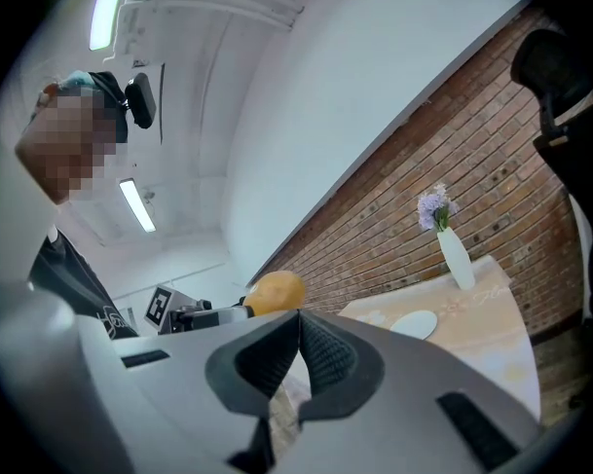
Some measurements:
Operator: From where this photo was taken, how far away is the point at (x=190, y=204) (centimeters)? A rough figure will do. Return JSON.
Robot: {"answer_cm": 252}
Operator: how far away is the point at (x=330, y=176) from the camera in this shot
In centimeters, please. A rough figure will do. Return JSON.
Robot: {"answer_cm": 82}
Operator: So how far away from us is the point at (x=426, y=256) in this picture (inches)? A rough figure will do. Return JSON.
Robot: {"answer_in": 24}
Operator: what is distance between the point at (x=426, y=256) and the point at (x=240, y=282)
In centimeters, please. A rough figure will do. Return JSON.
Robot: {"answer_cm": 346}
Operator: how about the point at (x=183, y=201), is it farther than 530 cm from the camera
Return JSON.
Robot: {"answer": false}
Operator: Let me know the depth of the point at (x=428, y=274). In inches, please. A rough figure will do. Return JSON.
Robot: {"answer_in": 24}
